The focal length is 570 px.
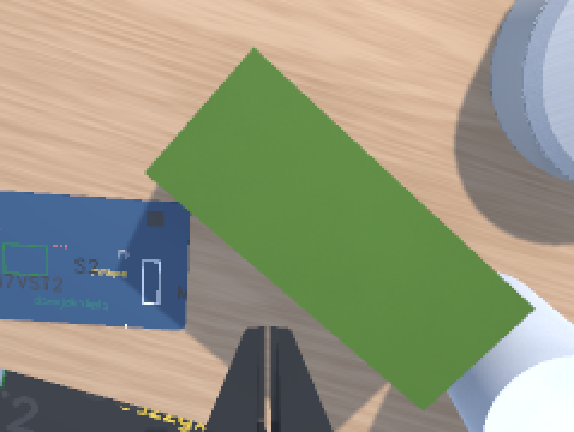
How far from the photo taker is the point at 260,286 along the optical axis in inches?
9.18

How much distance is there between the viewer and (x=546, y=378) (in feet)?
0.564

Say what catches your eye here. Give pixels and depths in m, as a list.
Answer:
- cylinder (553, 411): 0.175 m
- block (337, 231): 0.163 m
- card (80, 260): 0.226 m

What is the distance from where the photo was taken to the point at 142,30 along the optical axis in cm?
20.5

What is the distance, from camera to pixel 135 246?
8.87 inches

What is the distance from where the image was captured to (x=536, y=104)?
0.186m
